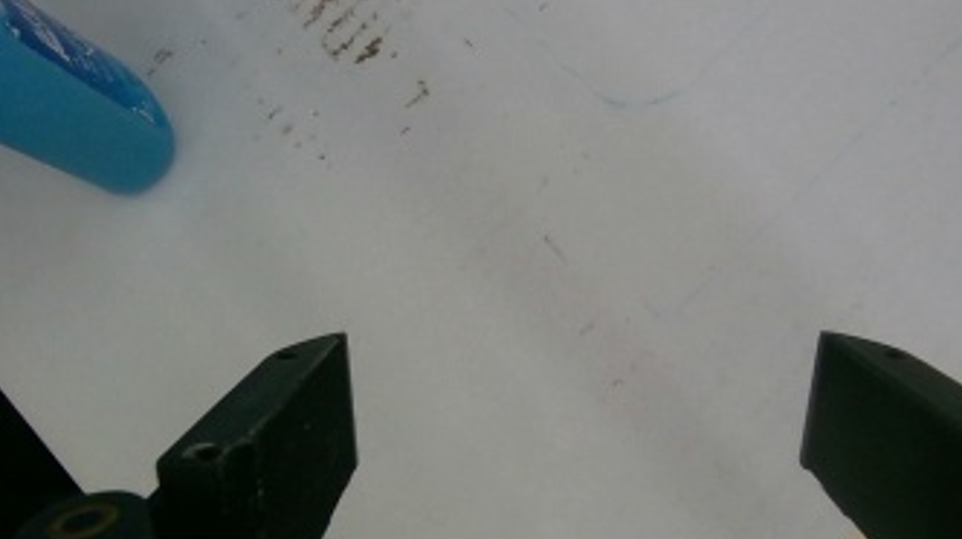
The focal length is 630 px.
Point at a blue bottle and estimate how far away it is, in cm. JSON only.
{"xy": [7, 73], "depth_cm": 20.8}
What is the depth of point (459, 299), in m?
0.29
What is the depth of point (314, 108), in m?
0.30
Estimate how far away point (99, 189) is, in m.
0.30
